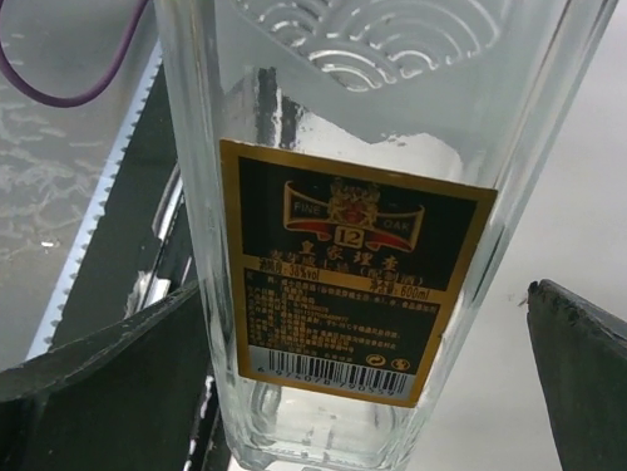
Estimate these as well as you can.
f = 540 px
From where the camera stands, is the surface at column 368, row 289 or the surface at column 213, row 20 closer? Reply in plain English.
Measured from the camera, the closer of the surface at column 368, row 289 and the surface at column 213, row 20 is the surface at column 213, row 20.
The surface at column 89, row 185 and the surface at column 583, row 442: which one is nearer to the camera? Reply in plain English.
Looking at the surface at column 89, row 185 and the surface at column 583, row 442, the camera sits closer to the surface at column 583, row 442.
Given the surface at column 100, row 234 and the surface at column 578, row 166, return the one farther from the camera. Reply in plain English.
Of the two, the surface at column 100, row 234 and the surface at column 578, row 166, the farther is the surface at column 100, row 234.
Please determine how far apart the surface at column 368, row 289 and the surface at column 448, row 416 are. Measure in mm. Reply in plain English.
The segment joining the surface at column 368, row 289 and the surface at column 448, row 416 has a length of 220 mm.
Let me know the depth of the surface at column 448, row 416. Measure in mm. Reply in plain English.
From the viewpoint of this photo, the surface at column 448, row 416 is 296 mm away.
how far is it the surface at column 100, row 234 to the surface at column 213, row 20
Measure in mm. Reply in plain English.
distance from the surface at column 100, row 234 to the surface at column 213, row 20 is roughly 338 mm
